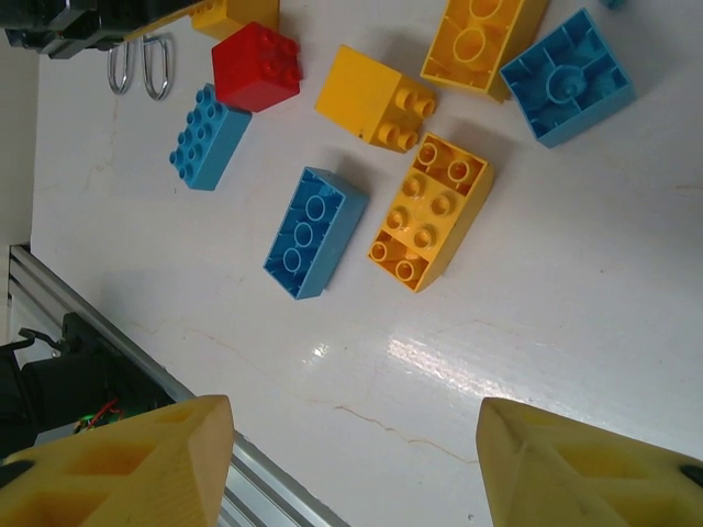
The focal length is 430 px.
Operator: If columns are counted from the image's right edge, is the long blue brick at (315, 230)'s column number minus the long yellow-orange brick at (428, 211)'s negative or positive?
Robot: Positive.
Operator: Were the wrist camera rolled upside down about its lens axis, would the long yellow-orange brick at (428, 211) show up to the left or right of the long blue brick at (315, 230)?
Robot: Left.
